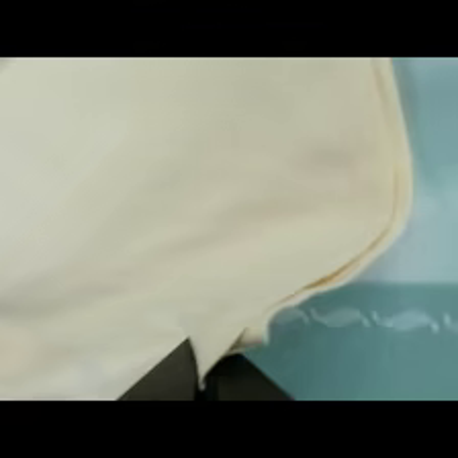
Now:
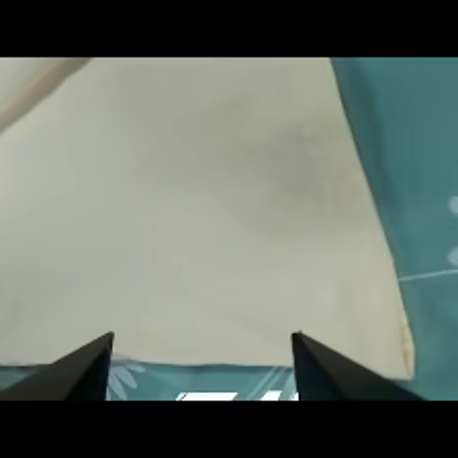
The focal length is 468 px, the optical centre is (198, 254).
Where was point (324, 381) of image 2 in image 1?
on the gripper
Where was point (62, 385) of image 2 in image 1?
on the gripper
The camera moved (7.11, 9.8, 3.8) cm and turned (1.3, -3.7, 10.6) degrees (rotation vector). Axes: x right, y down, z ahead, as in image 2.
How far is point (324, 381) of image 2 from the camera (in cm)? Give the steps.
Same point in image 1: it moves with the camera, so can't triangulate
Depth ≈ 16.0 cm
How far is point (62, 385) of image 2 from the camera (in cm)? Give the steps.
Same point in image 1: it moves with the camera, so can't triangulate
Depth ≈ 14.1 cm
